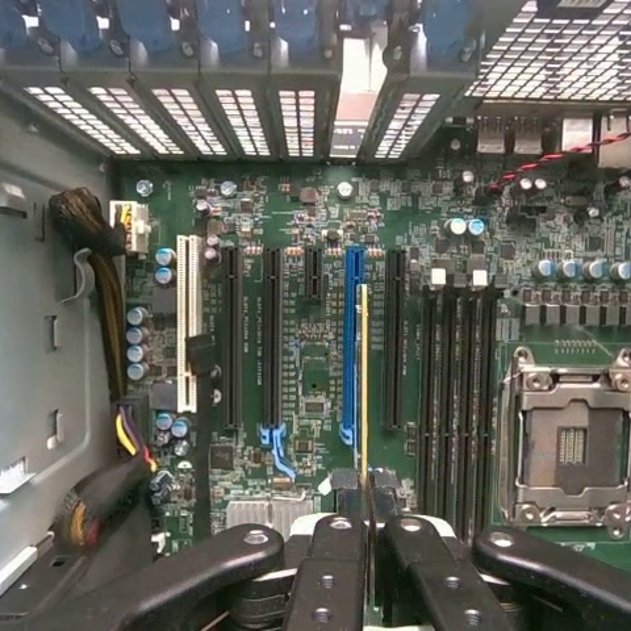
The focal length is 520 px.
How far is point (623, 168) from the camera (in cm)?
23.7
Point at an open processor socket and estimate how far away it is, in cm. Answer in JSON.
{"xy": [569, 441], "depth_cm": 27.0}
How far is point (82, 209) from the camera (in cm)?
19.1
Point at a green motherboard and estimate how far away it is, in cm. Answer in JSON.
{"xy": [299, 383], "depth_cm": 26.7}
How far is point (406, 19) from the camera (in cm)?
14.5
